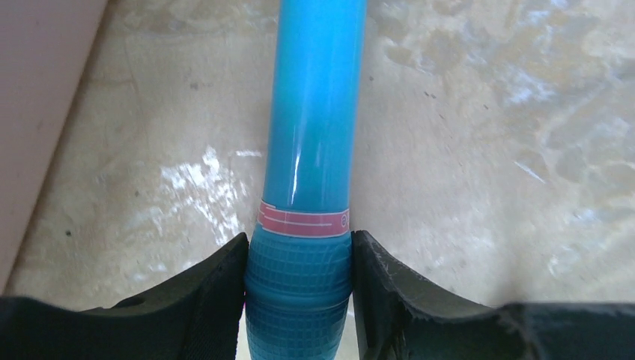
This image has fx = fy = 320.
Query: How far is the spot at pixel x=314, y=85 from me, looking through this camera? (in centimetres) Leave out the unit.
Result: 11.1
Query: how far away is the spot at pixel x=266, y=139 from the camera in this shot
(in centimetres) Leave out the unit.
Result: 15.1
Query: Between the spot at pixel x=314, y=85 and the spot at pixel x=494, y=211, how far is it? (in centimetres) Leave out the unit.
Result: 11.1
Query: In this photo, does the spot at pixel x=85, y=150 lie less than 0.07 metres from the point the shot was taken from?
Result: no
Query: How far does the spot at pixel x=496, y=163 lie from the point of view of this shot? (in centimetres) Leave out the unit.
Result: 15.4
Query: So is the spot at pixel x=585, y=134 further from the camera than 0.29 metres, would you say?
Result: no
